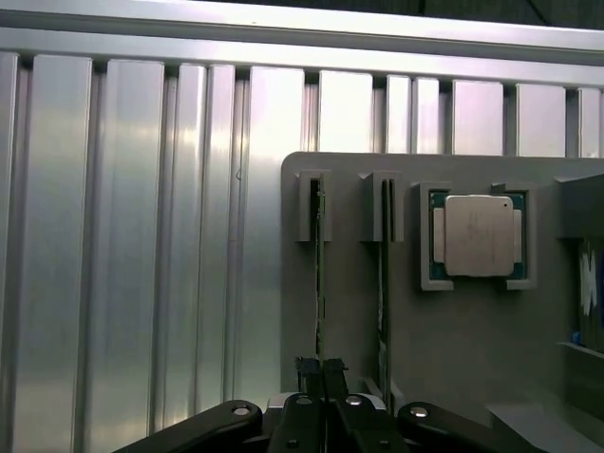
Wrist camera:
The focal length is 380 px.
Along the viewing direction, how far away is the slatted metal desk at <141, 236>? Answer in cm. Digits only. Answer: 20.5
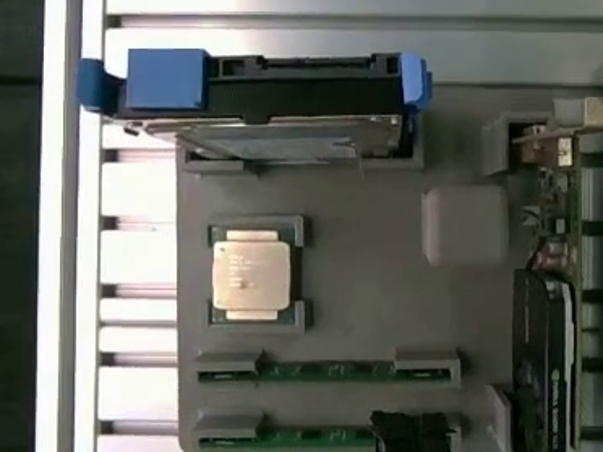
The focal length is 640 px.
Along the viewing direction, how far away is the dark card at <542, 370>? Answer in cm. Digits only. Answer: 28.8
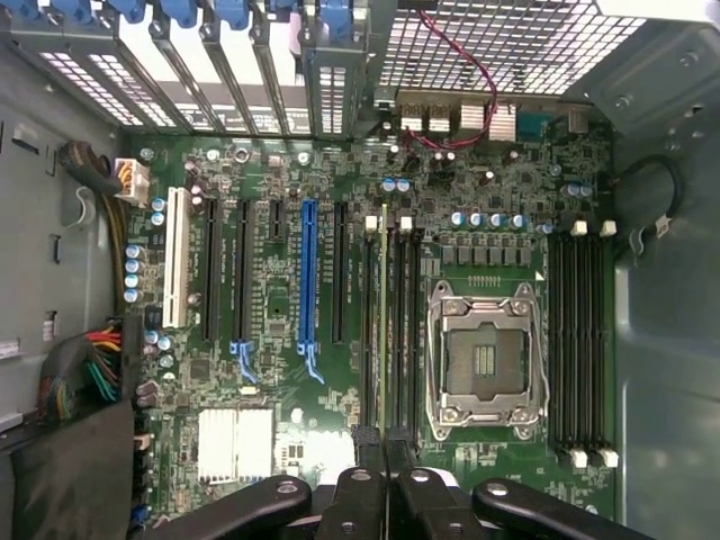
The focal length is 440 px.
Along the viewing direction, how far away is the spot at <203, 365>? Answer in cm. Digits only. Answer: 28.1
